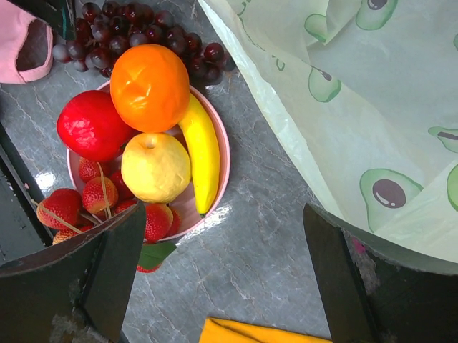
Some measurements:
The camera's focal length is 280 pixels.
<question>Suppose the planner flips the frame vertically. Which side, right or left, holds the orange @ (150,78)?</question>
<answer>left</answer>
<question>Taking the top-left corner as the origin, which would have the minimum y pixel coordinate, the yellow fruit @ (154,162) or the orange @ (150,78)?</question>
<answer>the orange</answer>
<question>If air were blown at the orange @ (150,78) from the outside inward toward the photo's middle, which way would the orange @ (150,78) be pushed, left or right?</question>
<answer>right</answer>
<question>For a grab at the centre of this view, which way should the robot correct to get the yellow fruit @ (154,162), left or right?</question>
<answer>left</answer>
